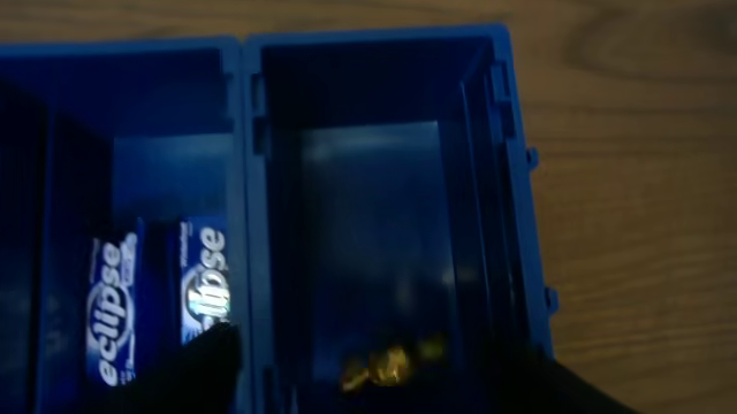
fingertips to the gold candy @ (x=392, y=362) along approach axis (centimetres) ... 5.4
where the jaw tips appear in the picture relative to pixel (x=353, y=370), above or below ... above
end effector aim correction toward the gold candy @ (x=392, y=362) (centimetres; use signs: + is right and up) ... 1.1, -8.0
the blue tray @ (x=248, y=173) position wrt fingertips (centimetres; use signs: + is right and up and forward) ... -4.2, 2.4, 4.7
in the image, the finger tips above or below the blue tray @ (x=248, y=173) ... below
